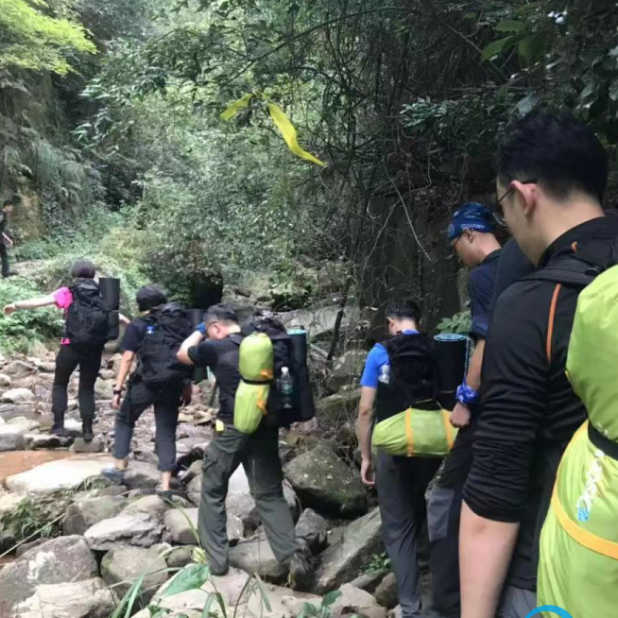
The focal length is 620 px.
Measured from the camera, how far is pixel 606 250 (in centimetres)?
129

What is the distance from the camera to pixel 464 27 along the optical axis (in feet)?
19.0

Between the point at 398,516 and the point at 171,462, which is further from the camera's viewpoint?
the point at 171,462

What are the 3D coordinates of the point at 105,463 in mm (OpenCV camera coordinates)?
(-2008, 1521, 6201)

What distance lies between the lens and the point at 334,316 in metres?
8.91

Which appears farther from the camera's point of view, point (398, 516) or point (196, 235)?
point (196, 235)

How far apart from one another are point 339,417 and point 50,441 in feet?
10.4

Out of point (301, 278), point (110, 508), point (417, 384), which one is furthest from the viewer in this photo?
point (301, 278)

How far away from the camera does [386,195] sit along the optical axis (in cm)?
726

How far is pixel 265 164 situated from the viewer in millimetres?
9684

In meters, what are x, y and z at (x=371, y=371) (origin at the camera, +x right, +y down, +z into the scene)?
(0.38, 0.38, 3.82)

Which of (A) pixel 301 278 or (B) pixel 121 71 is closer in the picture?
(B) pixel 121 71

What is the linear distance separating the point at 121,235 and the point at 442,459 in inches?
535

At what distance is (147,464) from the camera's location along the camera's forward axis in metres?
6.30

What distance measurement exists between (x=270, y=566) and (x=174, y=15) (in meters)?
17.4

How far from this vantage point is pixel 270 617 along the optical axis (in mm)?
2893

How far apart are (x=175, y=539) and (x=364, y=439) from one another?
169 centimetres

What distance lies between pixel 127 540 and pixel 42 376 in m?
6.41

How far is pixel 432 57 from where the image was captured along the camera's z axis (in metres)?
6.26

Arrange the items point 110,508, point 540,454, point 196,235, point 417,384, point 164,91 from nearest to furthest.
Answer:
point 540,454 < point 417,384 < point 110,508 < point 164,91 < point 196,235

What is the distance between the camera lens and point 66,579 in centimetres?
421

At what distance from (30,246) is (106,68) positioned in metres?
11.6

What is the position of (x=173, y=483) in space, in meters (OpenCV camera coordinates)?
(-1.20, 1.55, 5.59)
